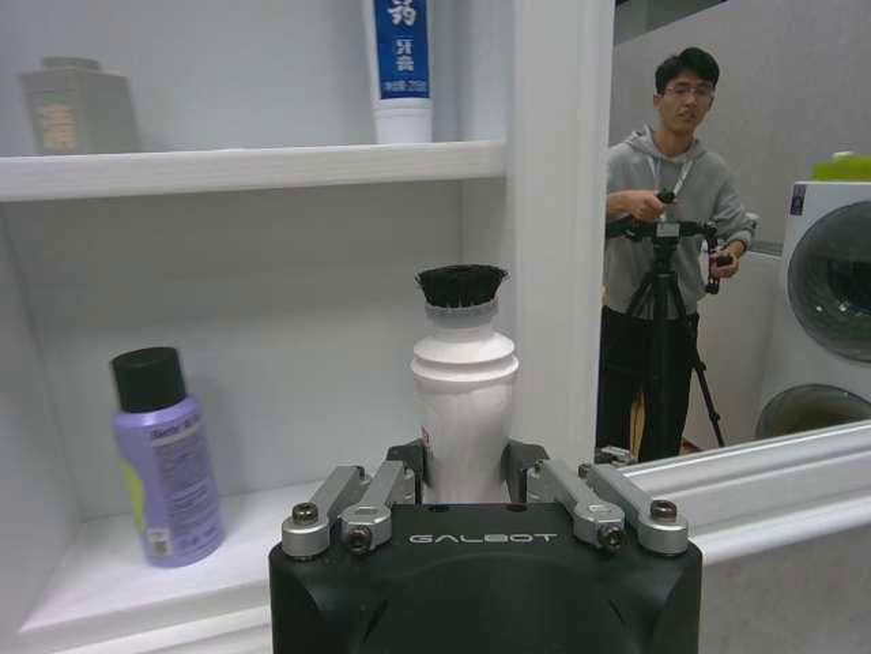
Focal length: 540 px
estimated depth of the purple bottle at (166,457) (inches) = 11
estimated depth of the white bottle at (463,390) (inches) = 7
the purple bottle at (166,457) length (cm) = 13
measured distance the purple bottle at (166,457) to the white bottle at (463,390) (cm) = 19
